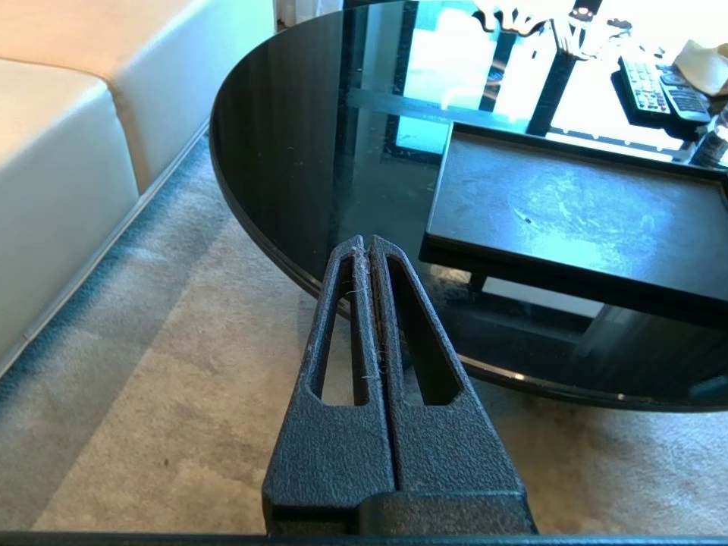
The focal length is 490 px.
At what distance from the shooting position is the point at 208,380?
888mm

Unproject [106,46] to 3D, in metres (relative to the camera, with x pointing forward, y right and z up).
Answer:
(0.884, -0.479, 0.420)

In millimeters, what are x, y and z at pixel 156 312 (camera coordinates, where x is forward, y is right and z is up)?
(983, -429, -83)

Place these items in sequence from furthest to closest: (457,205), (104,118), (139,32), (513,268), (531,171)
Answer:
1. (139,32)
2. (104,118)
3. (531,171)
4. (457,205)
5. (513,268)

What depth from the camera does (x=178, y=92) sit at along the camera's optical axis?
104.9 centimetres

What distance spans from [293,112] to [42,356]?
0.667 m

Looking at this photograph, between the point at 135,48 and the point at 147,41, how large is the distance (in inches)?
1.56

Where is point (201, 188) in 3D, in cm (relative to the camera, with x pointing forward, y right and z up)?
(125.3, -42.4, 21.7)

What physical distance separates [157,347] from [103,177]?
332 mm

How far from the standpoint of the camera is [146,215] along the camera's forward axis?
1175 mm

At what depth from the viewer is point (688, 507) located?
823 mm

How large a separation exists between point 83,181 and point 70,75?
0.182m

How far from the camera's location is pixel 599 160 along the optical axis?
0.685m

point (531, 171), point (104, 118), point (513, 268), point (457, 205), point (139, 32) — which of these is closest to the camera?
point (513, 268)

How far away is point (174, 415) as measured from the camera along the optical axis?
834 millimetres

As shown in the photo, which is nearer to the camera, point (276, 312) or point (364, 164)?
point (364, 164)

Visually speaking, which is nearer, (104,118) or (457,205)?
(457,205)

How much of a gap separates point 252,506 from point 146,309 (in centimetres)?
46.6

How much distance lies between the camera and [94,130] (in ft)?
2.657

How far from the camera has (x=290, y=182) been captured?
0.601 m

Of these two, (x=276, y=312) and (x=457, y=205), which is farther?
(x=276, y=312)

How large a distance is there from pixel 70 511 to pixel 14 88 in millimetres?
674

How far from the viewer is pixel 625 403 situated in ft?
1.447
